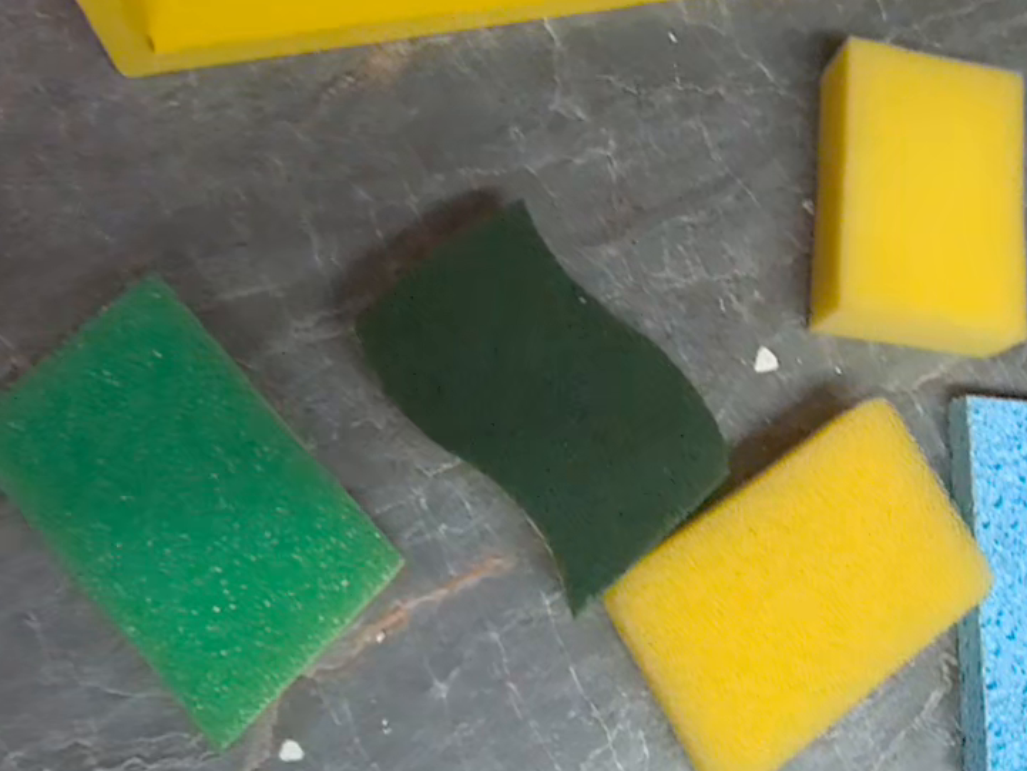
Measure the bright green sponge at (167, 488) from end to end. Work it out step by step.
Actual span ≈ 11.2 cm
Endpoints: (53, 354), (314, 659)
Apparent span = √((314 - 53)² + (659 - 354)²) = 401 px
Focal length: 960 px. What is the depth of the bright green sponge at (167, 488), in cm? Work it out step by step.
Distance = focal length · actual span / apparent span = 960 · 11.2 / 401 = 26.8 cm
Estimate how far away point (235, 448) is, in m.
0.283
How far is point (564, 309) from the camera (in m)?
0.310
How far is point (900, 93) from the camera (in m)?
0.347
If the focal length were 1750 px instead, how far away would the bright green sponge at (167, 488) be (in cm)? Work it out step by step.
Distance = focal length · actual span / apparent span = 1750 · 11.2 / 401 = 48.9 cm
